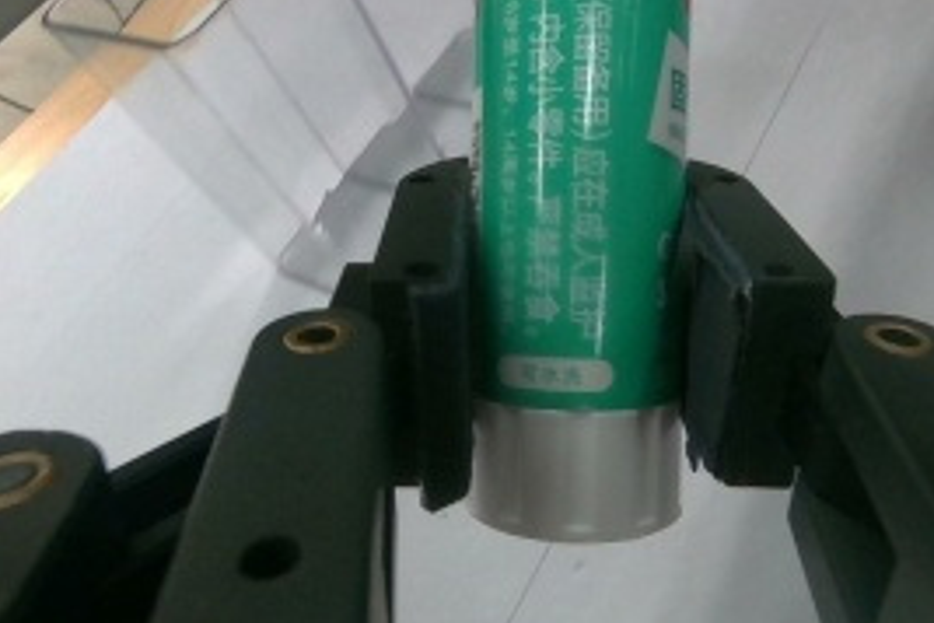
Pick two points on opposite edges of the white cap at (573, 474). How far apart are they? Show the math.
Actual size ~ 1.7 cm
Edge pixels: (572, 541), (575, 411)
Size in pixels = sqrt((575 - 572)**2 + (541 - 411)**2) = 130 px
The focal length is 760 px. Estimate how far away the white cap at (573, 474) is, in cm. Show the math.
Depth = focal length * actual size / size in pixels = 760 * 1.7 / 130 = 9.9 cm
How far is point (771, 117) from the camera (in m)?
0.224
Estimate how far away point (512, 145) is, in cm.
8.5
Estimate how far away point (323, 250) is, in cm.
20.4
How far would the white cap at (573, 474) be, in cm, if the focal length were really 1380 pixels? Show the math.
Depth = focal length * actual size / size in pixels = 1380 * 1.7 / 130 = 18.0 cm
